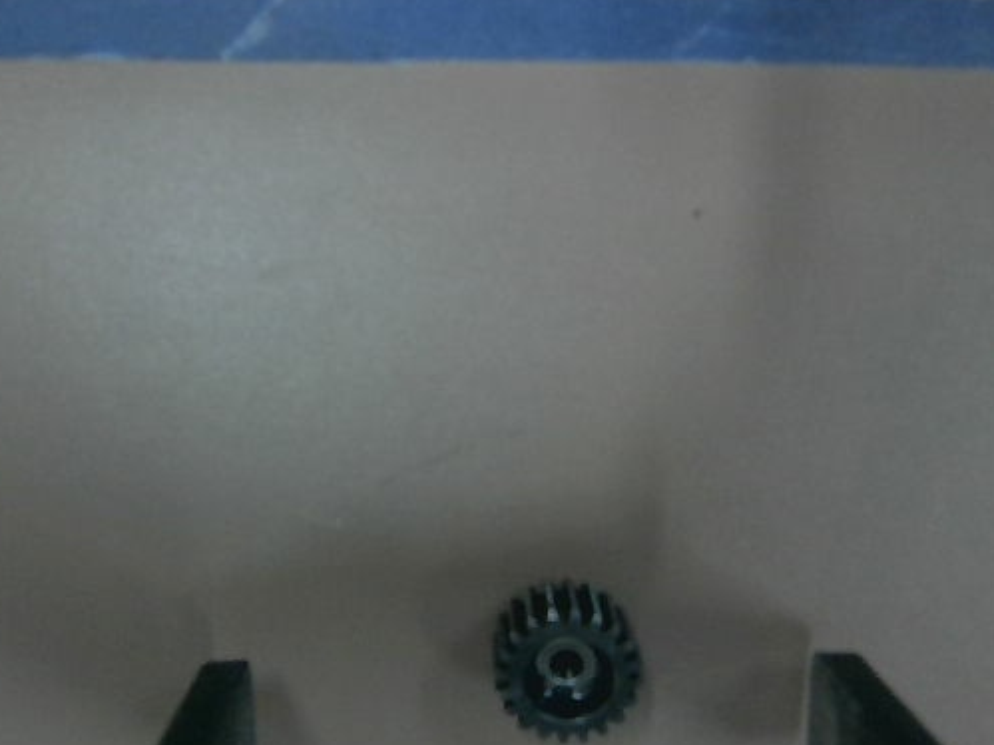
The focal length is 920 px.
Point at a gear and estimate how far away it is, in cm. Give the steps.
Location: (564, 652)
Edge pixels: (567, 582), (567, 738)
Span in pixels = 738 - 582 = 156 px
Actual span ~ 2.3 cm
Distance = focal length * actual span / span in pixels = 920 * 2.3 / 156 = 13.6 cm
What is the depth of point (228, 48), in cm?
13.0
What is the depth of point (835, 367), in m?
0.136
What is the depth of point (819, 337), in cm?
13.6
